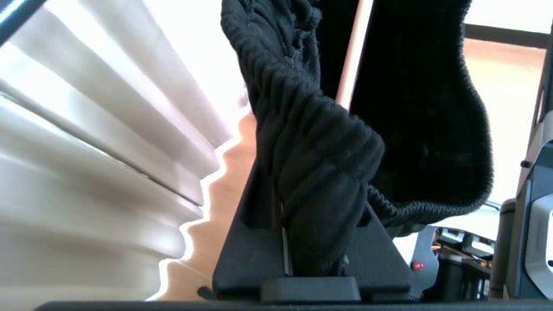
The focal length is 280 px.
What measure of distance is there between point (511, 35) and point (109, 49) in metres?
1.74

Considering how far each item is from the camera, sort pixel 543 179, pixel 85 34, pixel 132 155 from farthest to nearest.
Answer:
pixel 132 155, pixel 85 34, pixel 543 179

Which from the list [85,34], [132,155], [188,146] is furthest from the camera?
[188,146]

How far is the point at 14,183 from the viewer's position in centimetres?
61.1

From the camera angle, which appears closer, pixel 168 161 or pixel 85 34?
pixel 85 34

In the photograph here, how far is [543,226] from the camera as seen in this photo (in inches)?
13.92

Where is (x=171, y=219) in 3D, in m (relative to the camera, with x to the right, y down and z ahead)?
(-0.423, 0.263, 1.162)

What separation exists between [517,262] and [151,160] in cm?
94.8

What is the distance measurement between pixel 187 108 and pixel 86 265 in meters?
0.59

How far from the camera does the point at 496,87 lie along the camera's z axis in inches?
52.42

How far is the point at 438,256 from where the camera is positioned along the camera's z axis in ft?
2.99

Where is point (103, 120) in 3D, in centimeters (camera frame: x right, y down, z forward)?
(-45.8, -9.6, 75.0)

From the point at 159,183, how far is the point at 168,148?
0.14m

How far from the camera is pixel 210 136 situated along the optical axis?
3.997 ft

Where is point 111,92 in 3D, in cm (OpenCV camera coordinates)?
(-43.0, -17.0, 73.8)

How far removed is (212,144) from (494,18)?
4.850ft

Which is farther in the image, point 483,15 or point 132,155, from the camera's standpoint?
point 483,15

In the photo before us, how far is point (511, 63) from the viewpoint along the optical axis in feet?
4.47

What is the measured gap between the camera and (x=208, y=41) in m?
0.98

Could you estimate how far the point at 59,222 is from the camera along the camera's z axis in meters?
0.72

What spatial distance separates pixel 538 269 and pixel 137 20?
913 mm

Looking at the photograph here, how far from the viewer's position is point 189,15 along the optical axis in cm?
86.0
